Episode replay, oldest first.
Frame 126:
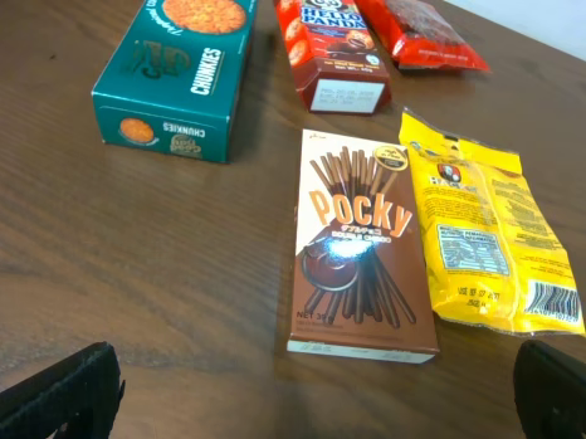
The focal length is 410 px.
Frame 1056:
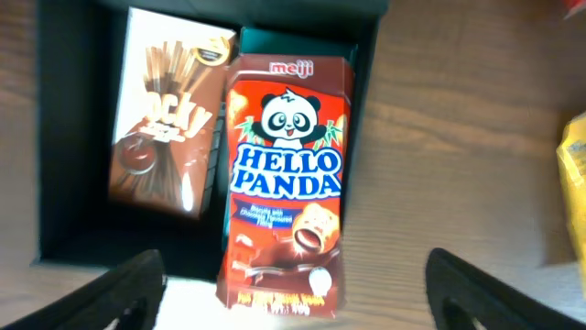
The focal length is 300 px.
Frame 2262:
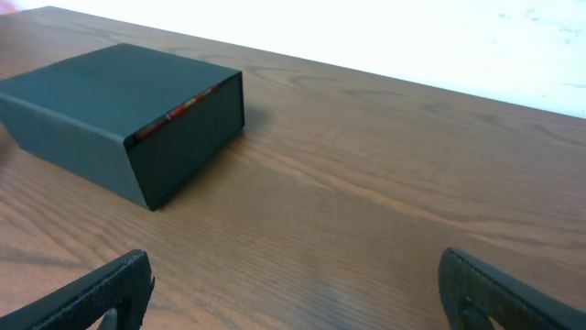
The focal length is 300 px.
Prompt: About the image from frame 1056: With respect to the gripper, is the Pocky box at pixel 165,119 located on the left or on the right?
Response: left

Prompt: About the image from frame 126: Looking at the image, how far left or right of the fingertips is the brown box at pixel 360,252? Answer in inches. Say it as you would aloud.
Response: one inch right

